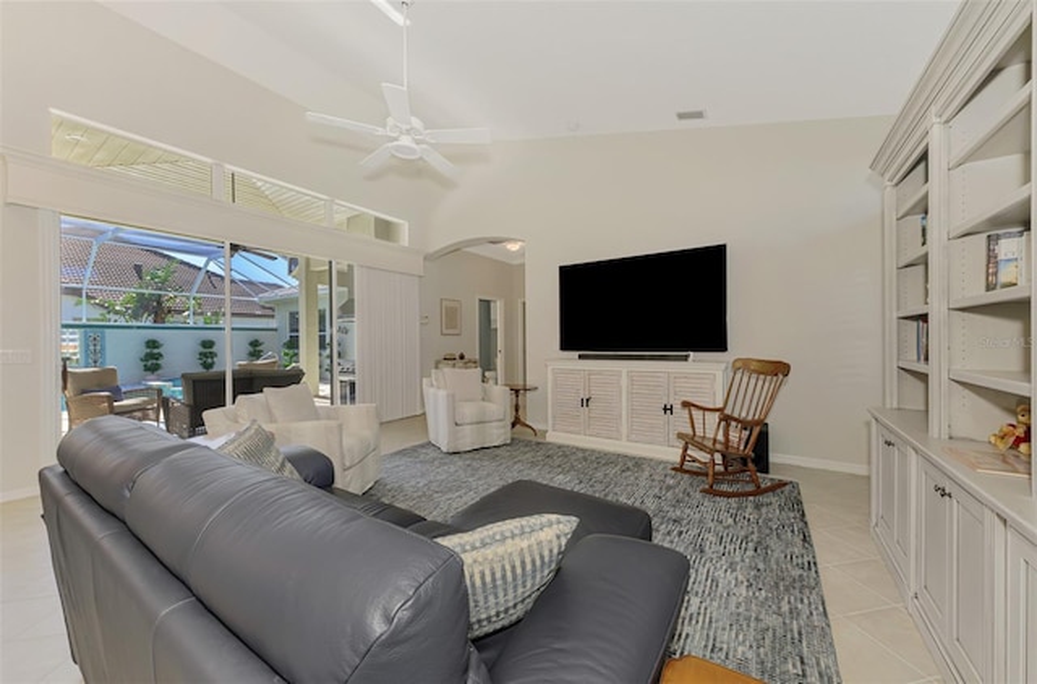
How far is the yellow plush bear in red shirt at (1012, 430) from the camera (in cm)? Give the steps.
Opposite edges: (1026, 403), (1026, 457)
Real size ~ 20.1 cm
Size in pixels = 457 - 403 = 54 px
Focal length ~ 460 px
Depth = focal length * real size / size in pixels = 460 * 20.1 / 54 = 171.2 cm
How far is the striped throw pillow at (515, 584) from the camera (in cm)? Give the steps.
Opposite edges: (462, 564), (578, 522)
Real size ~ 23.8 cm
Size in pixels = sqrt((578 - 462)**2 + (564 - 522)**2) = 123 px
Depth = focal length * real size / size in pixels = 460 * 23.8 / 123 = 89.0 cm
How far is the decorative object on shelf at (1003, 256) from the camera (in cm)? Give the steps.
Opposite edges: (1006, 229), (1006, 288)
Real size ~ 21.5 cm
Size in pixels = 288 - 229 = 59 px
Depth = focal length * real size / size in pixels = 460 * 21.5 / 59 = 167.6 cm
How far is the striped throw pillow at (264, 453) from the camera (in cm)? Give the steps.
Opposite edges: (219, 445), (302, 479)
Real size ~ 34.1 cm
Size in pixels = sqrt((302 - 219)**2 + (479 - 445)**2) = 90 px
Depth = focal length * real size / size in pixels = 460 * 34.1 / 90 = 174.3 cm
